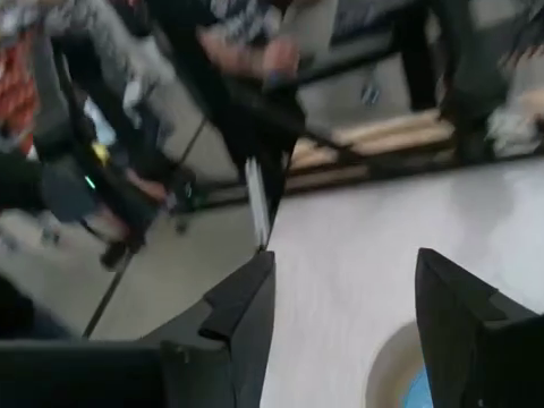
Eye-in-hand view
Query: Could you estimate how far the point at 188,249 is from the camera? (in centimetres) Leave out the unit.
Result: 212.8
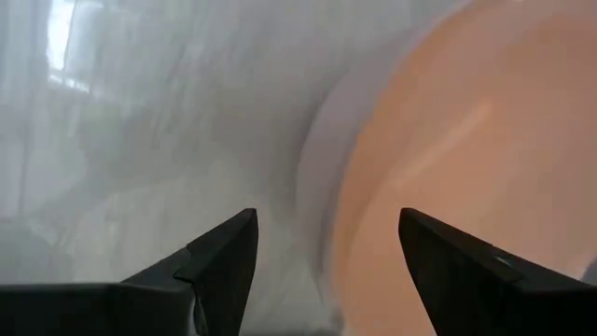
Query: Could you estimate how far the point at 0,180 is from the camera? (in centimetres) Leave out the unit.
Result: 13.5
